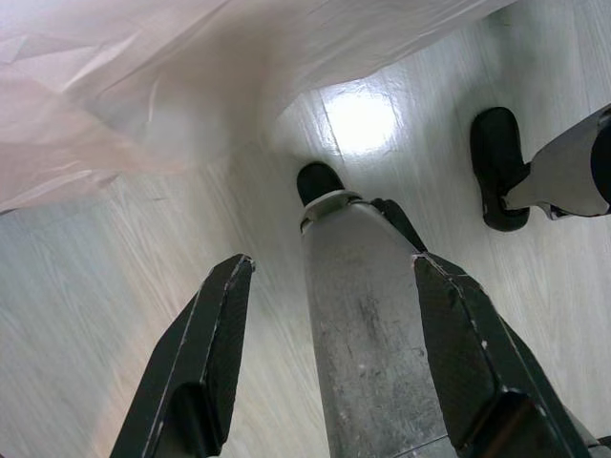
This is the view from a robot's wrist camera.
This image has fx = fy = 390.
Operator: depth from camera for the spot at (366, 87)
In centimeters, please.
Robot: 59.4 cm, roughly.
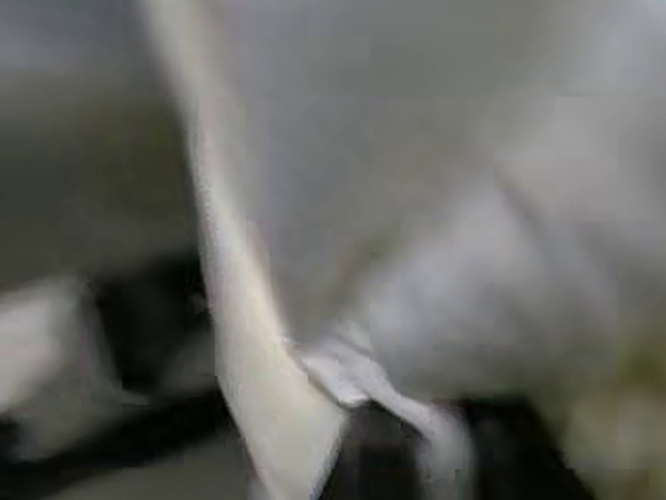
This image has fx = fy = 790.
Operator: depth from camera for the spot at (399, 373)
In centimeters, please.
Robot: 8.5 cm, roughly.
